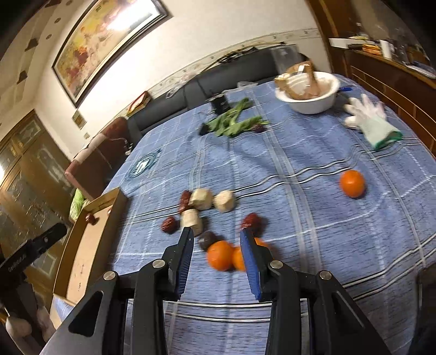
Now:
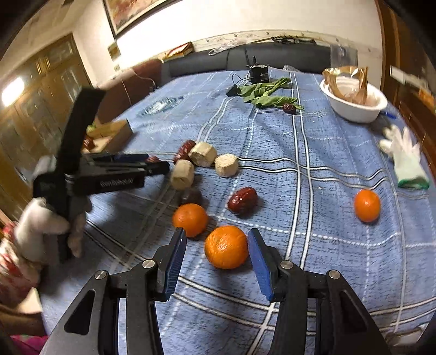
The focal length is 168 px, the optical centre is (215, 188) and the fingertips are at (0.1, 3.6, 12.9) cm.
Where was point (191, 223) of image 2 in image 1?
[221, 259]
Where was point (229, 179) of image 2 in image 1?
[231, 212]
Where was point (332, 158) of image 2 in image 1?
[310, 157]
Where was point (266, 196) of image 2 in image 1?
[267, 214]
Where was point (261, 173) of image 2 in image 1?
[256, 197]
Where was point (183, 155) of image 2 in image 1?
[185, 206]
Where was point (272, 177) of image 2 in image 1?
[266, 196]
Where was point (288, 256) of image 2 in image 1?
[301, 254]
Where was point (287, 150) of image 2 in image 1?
[270, 168]
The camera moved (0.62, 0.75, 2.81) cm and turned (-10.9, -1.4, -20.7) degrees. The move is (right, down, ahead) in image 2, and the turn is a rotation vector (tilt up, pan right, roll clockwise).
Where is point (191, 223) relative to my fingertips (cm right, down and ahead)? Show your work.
In image 1: (221, 259)
Lens distortion: too large to triangulate
Depth by eye ~ 14.3 cm
Right of the camera = (x - centre x) * depth / focal length = (191 - 215) * 14.3 / 168 = -2.0 cm
Down from the camera = (y - centre y) * depth / focal length = (223 - 188) * 14.3 / 168 = 3.0 cm
Offset = (right, down, depth) - fingertips = (-2.0, 3.0, 14.3) - (0.1, 3.6, 12.9) = (-2.1, -0.6, 1.4) cm
Would closing now pinch that exact spot? maybe
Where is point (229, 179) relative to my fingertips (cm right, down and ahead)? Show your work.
In image 1: (231, 212)
Lens distortion: small
With the camera's turn undone = (231, 212) rotated by (10.9, 1.4, 20.7) degrees = (231, 185)
Parallax in y = 185 - 179 = 6 px, too small to triangulate
Depth by eye ~ 19.3 cm
Right of the camera = (x - centre x) * depth / focal length = (229 - 215) * 19.3 / 168 = 1.6 cm
Down from the camera = (y - centre y) * depth / focal length = (179 - 188) * 19.3 / 168 = -1.0 cm
Offset = (right, down, depth) - fingertips = (1.6, -1.0, 19.3) - (0.1, 3.6, 12.9) = (1.5, -4.6, 6.4) cm
Would closing now pinch that exact spot? no
